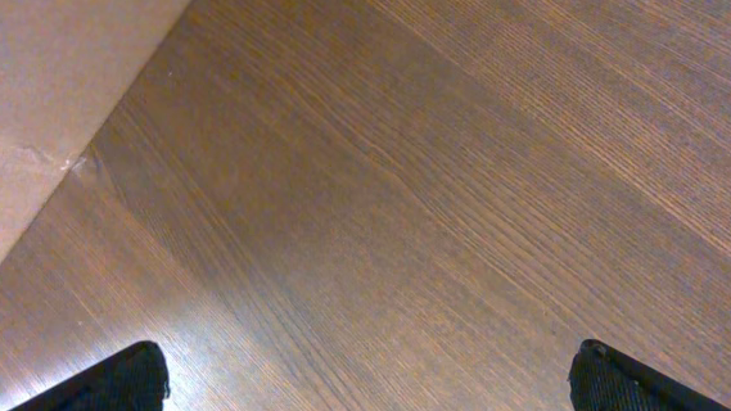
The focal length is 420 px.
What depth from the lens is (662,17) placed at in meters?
0.301

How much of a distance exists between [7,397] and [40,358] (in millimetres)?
54

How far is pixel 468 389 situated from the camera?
30.7cm

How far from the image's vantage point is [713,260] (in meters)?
0.276

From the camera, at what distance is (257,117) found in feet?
1.227

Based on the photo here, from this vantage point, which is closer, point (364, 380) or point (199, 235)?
point (364, 380)

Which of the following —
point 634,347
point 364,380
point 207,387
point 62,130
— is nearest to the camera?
point 634,347

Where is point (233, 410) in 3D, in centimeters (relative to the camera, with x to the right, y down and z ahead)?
(-11.2, 17.4, 35.2)

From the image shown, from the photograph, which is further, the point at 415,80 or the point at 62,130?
the point at 62,130

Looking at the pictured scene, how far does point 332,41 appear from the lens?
0.364 m

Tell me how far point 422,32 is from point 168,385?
14.81 inches

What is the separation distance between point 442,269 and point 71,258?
0.359m

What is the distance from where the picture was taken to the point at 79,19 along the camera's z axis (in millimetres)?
341

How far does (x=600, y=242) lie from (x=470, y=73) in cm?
16.1

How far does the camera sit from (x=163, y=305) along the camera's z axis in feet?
1.242

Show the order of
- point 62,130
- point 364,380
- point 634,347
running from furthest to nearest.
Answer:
point 62,130, point 364,380, point 634,347

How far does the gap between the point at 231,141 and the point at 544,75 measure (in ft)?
0.877

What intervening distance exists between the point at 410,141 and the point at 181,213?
0.217 meters

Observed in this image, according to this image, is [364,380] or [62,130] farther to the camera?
[62,130]

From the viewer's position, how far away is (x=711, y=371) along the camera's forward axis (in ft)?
0.886

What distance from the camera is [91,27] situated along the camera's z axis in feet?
1.159

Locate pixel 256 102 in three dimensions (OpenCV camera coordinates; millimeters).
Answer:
(-97, -92, 376)

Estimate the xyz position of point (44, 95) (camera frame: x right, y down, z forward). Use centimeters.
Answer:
(-27.2, -9.3, 35.9)
